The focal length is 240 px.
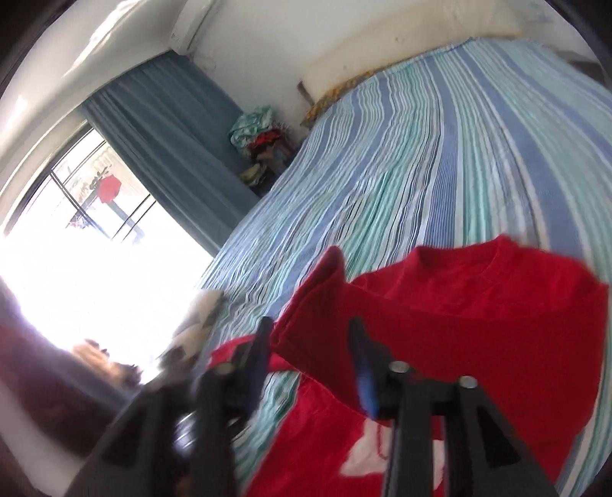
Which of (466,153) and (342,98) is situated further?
(342,98)

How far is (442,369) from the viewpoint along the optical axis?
0.615ft

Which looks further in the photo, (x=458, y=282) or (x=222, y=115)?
(x=222, y=115)

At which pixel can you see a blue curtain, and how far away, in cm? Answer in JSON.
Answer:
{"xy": [168, 145], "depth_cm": 147.4}

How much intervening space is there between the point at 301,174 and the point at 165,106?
5.234 feet

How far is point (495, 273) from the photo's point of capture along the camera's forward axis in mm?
218

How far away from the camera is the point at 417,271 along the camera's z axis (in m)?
0.305

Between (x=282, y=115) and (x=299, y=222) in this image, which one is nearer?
(x=299, y=222)

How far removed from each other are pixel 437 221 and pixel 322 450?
0.381 metres

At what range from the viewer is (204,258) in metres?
1.959

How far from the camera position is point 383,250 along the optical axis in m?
0.396

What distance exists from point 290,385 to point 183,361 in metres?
0.429

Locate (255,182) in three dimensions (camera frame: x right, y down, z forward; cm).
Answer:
(-46.7, -70.8, 196.9)

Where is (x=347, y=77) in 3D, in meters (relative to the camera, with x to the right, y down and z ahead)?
(0.259, -1.236, 1.193)

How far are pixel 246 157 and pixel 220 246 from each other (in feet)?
3.009

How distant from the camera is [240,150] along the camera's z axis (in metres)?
2.009

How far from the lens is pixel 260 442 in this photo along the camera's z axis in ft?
0.917

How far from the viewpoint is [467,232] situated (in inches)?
11.35

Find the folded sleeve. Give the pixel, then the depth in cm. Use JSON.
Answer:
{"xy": [440, 325], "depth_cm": 21.6}
